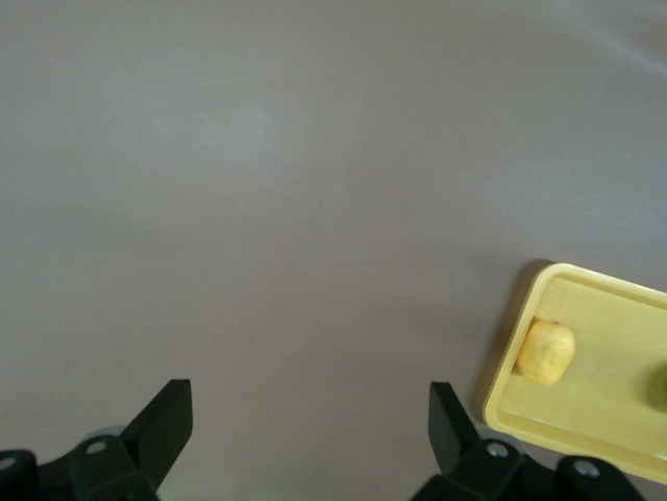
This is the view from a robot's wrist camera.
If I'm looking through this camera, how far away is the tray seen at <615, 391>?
56.6 cm

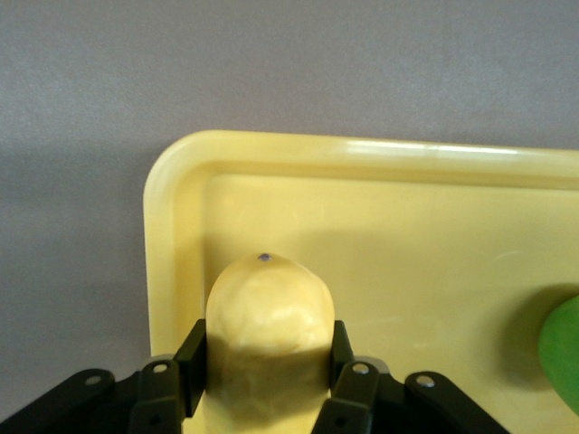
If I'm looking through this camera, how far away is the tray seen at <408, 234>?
20.9 cm

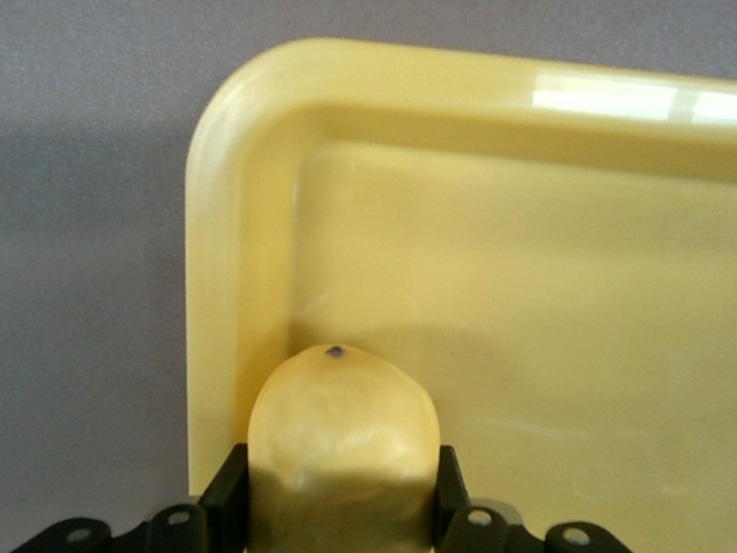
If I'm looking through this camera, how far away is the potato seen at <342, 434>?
12.7 cm

